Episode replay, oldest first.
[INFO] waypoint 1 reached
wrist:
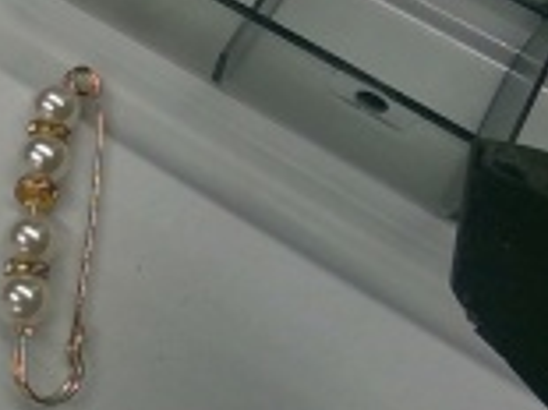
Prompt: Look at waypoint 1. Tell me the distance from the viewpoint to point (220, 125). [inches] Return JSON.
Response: {"value_in": 7.2}

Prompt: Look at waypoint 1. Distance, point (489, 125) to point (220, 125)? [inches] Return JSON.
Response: {"value_in": 2.5}

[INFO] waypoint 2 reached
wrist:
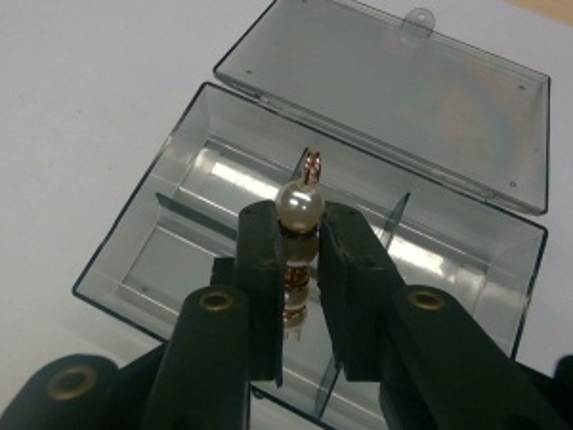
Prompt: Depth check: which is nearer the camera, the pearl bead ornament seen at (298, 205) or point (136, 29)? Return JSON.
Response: {"value": "pearl bead ornament seen at (298, 205)"}

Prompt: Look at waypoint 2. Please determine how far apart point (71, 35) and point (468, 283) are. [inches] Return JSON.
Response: {"value_in": 11.5}

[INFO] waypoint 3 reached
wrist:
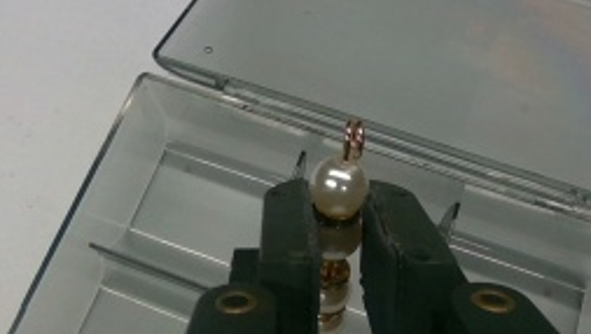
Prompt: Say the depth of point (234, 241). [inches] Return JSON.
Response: {"value_in": 7.9}

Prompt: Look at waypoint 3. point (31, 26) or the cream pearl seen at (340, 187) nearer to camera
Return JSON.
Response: {"value": "cream pearl seen at (340, 187)"}

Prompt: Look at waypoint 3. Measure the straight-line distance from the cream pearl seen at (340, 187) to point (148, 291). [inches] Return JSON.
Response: {"value_in": 4.8}

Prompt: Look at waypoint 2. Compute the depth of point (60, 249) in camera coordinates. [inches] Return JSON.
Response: {"value_in": 8.8}

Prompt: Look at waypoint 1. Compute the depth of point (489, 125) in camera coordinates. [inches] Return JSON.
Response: {"value_in": 7.6}

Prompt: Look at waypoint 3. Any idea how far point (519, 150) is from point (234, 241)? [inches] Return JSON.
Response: {"value_in": 4.3}

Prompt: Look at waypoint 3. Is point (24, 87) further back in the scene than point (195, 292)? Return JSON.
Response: {"value": true}

